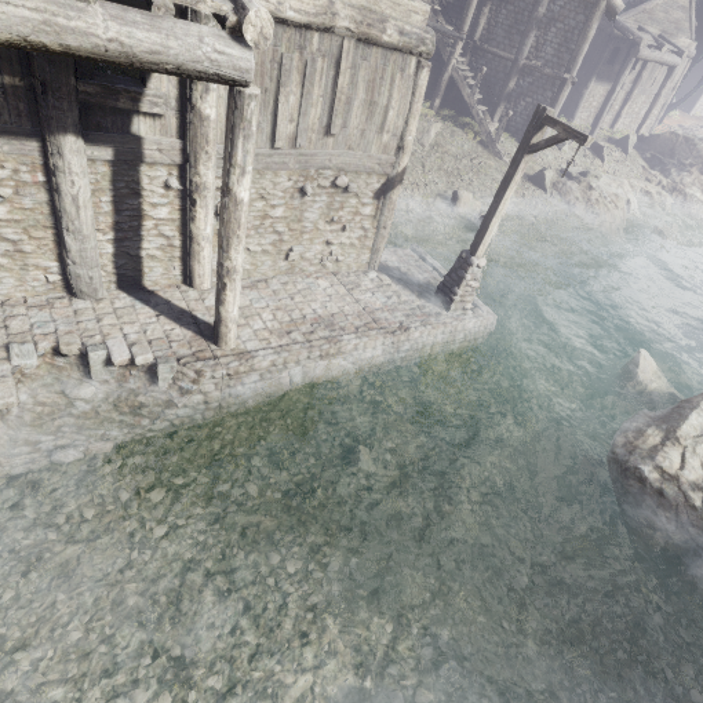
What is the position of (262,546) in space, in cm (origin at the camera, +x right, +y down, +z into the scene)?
(-146, 324, 728)

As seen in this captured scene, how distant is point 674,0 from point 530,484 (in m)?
32.8

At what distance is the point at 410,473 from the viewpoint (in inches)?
354

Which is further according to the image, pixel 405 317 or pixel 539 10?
pixel 539 10

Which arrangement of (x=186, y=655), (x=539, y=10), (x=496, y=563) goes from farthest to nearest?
(x=539, y=10), (x=496, y=563), (x=186, y=655)

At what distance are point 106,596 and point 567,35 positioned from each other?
25994 mm

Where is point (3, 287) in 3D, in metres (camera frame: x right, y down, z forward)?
(-6.17, -1.12, 8.20)

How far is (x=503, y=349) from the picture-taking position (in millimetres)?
12789

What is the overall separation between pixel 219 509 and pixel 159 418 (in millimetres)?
2044

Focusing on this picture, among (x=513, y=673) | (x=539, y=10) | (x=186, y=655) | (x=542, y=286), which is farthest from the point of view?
(x=539, y=10)

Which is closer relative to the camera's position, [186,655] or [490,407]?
[186,655]

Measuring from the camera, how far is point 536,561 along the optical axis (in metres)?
8.09

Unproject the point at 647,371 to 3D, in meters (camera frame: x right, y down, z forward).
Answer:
(8.55, 0.59, 12.33)

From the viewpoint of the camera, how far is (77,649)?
5829mm

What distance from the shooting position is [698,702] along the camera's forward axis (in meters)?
6.73

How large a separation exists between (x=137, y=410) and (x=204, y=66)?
5718 millimetres

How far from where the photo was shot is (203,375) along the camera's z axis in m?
8.11

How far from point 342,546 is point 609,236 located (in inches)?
791

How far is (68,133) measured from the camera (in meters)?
6.93

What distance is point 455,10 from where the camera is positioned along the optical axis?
2118 centimetres

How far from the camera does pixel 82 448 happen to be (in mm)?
7733

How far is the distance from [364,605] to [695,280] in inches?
873

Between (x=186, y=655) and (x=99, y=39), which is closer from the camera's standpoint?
(x=99, y=39)
